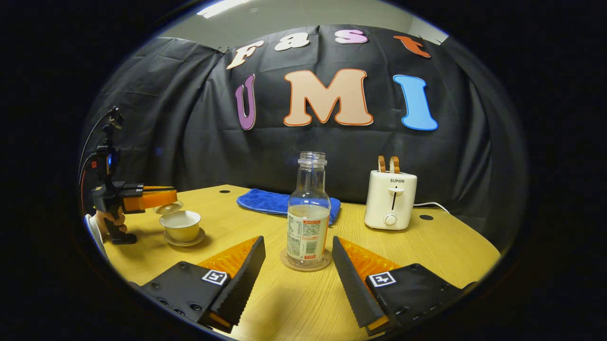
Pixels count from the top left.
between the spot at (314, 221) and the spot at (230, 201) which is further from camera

The spot at (230, 201).

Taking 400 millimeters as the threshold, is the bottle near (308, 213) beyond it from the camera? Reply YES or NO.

NO.

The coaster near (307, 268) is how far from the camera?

187 millimeters.

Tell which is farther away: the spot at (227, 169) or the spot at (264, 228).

The spot at (227, 169).

